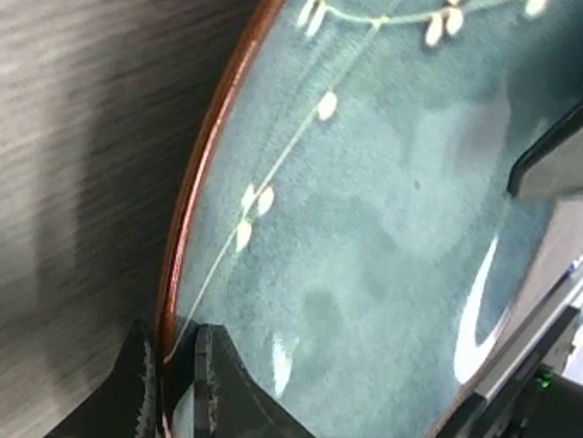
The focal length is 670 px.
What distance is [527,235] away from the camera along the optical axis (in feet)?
0.942

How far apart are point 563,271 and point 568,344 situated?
0.080 metres

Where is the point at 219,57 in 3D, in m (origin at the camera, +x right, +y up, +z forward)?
(-0.016, 0.036, 0.149)

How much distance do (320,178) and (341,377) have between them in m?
0.077

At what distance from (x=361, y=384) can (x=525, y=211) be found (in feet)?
0.328

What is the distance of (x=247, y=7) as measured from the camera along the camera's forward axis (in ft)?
0.498

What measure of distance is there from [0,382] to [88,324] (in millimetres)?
22

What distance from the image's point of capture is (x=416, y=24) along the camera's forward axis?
0.185m

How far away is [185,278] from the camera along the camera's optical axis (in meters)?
0.134

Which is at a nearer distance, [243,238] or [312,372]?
[243,238]

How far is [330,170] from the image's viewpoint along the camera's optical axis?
0.181 m

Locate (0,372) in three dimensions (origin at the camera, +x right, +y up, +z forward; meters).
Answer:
(-0.057, -0.030, 0.124)

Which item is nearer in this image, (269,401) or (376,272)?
(269,401)

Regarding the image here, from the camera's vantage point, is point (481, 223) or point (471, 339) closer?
point (481, 223)

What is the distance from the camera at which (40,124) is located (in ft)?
0.380

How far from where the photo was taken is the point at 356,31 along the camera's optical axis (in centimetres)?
16.5

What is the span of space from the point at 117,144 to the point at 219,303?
45 millimetres

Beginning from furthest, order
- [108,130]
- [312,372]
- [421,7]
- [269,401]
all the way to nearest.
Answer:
1. [312,372]
2. [421,7]
3. [108,130]
4. [269,401]

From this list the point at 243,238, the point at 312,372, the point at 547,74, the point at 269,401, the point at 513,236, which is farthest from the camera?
the point at 513,236

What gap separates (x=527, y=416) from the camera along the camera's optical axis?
1.568 ft

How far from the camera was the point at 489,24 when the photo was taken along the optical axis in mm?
213

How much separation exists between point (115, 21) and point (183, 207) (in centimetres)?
3.7

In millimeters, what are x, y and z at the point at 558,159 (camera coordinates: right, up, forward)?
(86, 19, 235)
